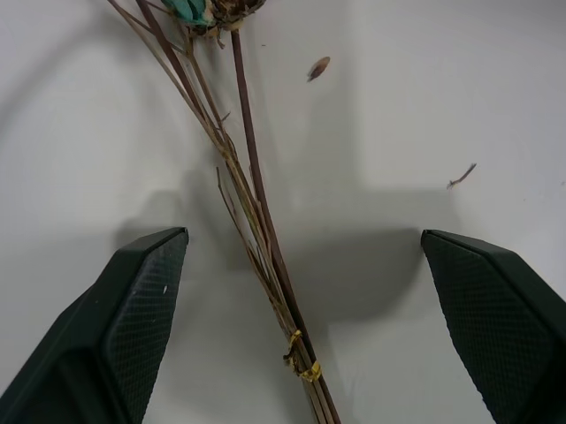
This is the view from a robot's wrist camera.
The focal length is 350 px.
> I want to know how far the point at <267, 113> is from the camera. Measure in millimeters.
Its depth is about 108 millimeters.
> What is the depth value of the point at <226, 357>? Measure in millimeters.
Looks like 103 millimeters.
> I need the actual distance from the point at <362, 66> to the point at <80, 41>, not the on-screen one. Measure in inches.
~3.5 inches
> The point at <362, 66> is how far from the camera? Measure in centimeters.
Its depth is about 10.9 centimeters.
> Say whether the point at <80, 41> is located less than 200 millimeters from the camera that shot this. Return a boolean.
true
